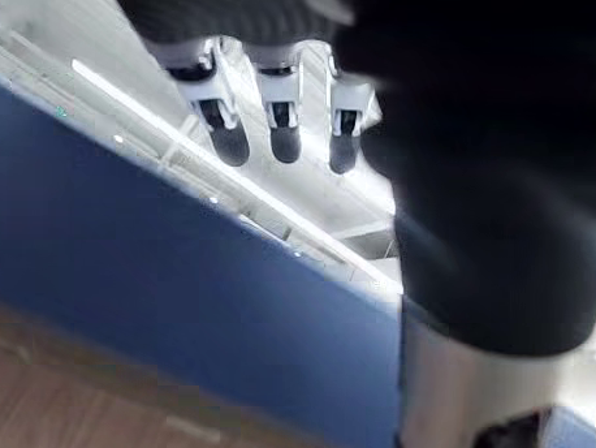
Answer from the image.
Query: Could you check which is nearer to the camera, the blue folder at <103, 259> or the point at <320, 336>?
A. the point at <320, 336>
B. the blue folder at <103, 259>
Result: B.
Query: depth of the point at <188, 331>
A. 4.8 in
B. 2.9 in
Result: A.
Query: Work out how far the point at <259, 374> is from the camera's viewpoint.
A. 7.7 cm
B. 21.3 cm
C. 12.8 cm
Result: C.
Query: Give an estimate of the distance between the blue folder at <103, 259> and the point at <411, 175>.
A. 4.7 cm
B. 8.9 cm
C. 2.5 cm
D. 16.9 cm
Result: B.
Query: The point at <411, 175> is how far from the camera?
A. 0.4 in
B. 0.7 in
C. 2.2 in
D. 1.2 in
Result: C.
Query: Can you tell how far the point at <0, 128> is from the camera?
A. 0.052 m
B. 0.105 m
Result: B.
